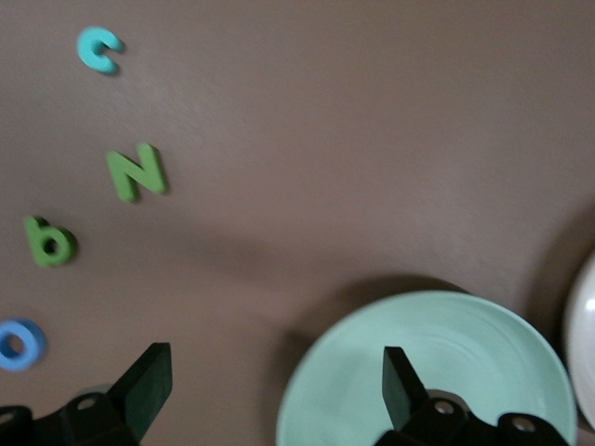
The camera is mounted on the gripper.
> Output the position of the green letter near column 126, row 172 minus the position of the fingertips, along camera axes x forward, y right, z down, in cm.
(6.3, -9.9, -9.7)
